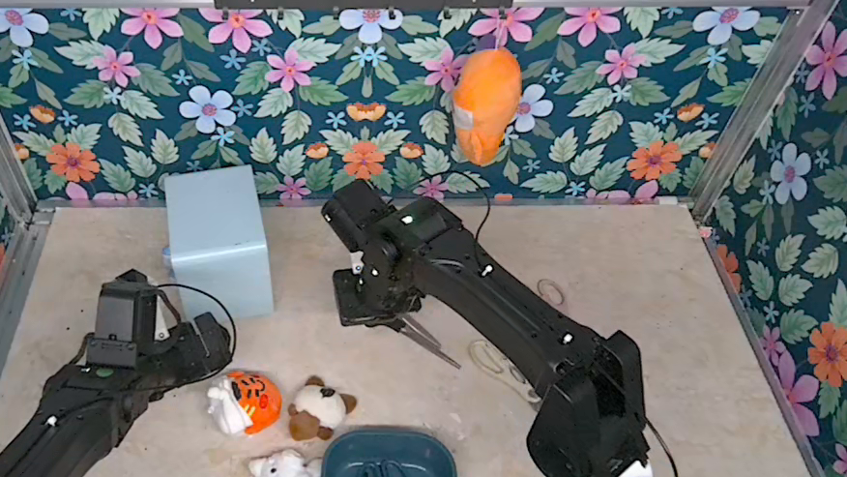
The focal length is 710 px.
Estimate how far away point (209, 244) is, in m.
0.956
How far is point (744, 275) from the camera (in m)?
1.155
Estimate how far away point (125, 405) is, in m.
0.647
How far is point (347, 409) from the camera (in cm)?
96.5
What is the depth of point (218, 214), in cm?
99.0
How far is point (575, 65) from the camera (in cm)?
107.0
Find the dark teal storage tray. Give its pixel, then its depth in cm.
(435, 456), 87.7 cm
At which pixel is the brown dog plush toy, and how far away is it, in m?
(316, 410), 0.944 m
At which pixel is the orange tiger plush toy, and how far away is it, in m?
(244, 402), 0.924 m
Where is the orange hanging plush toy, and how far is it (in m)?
(489, 82), 0.984 m
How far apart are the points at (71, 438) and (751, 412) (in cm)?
90.7
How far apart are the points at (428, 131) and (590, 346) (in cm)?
62.1
